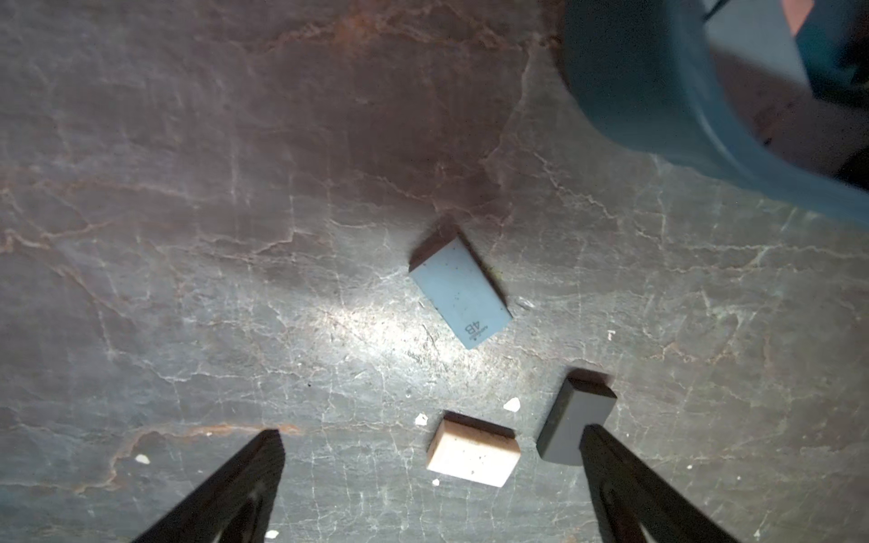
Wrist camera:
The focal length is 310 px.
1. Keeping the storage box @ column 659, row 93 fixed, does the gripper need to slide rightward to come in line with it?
Yes
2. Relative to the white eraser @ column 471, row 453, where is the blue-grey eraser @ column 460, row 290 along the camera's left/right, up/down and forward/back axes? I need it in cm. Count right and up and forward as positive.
-0.9, 8.0, -2.9
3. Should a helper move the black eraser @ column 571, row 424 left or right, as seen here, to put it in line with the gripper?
left
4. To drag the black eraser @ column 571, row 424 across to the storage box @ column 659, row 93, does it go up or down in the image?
up
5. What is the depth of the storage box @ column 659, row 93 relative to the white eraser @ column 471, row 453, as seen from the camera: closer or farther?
closer
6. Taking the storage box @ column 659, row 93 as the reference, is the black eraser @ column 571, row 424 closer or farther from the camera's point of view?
farther
